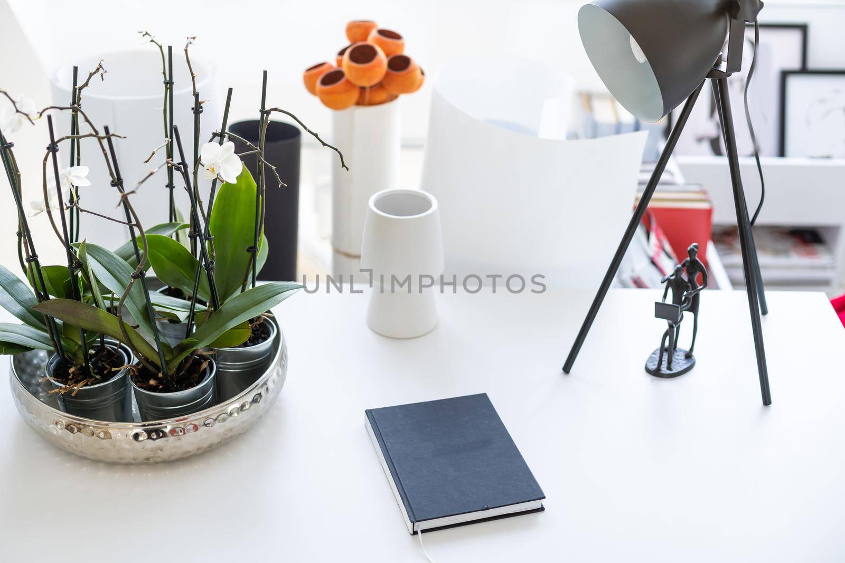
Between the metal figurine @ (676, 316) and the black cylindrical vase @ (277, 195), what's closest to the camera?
The metal figurine
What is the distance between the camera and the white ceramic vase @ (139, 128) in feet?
6.6 feet
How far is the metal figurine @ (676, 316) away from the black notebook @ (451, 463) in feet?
1.3 feet
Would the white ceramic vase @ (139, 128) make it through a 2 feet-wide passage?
Yep
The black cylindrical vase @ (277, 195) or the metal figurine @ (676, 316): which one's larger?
The black cylindrical vase
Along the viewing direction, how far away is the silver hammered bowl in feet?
5.0 feet
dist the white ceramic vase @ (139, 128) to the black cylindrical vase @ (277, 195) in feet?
1.0 feet
